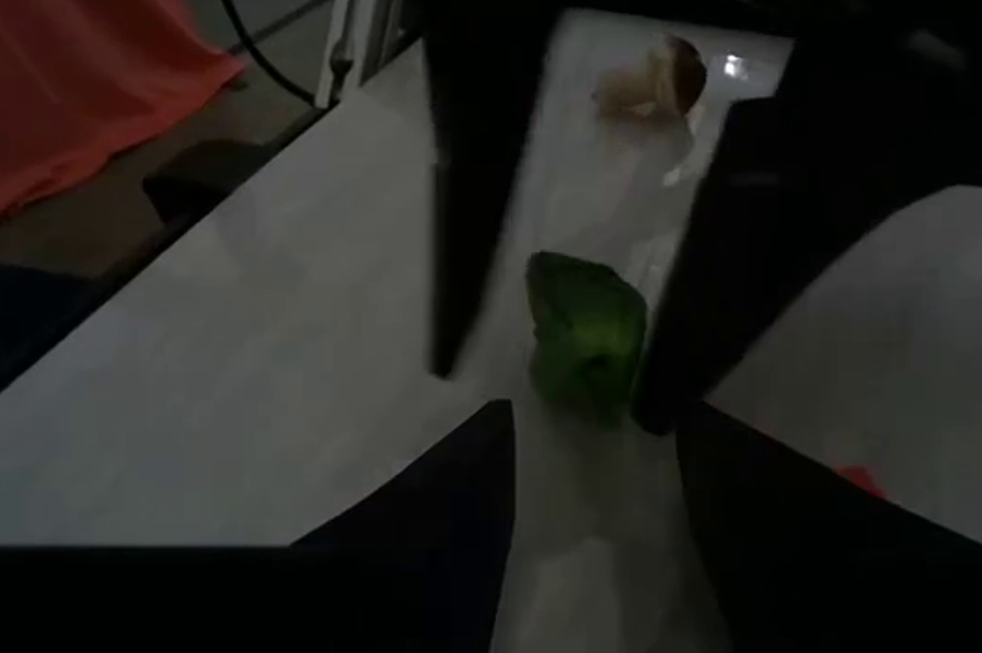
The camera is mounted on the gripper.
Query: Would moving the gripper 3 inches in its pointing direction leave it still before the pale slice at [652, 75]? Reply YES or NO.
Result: YES
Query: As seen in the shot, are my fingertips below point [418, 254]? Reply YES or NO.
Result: YES
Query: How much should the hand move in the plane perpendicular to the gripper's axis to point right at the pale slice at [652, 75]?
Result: 1.0 inches right, then 2.5 inches up
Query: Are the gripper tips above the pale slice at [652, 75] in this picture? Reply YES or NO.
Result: NO
